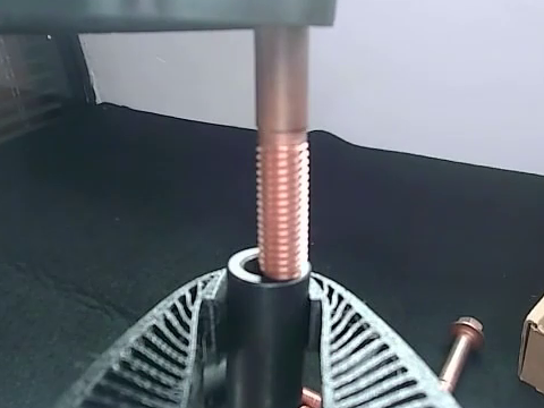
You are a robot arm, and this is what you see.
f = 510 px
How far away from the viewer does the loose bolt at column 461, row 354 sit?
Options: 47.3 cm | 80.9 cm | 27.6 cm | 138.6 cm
27.6 cm
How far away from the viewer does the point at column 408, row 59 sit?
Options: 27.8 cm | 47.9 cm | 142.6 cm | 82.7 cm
47.9 cm
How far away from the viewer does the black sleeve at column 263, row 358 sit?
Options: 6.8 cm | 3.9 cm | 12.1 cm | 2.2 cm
12.1 cm
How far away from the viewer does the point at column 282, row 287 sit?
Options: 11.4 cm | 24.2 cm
11.4 cm
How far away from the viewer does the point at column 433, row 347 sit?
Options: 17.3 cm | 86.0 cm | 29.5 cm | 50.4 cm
29.5 cm
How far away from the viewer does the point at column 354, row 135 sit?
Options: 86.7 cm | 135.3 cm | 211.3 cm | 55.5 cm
55.5 cm
